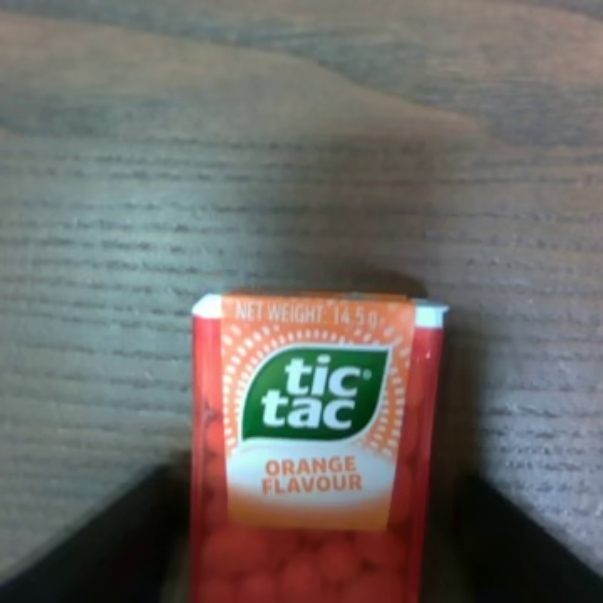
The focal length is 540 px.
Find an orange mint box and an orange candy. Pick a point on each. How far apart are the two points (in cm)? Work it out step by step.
Orange mint box: pixel (315, 360), depth: about 7.9 cm
Orange candy: pixel (379, 545), depth: about 8.1 cm
Gap in the image plane: about 2.9 cm
Depth gap = 8.1 - 7.9 = 0.2 cm
Total distance = sqrt(gap in the image plane^2 + depth gap^2) = sqrt(2.9^2 + 0.2^2) = 2.9 cm
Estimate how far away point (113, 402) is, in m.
0.10
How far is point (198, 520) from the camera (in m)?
0.08
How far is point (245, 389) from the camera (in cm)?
8.0
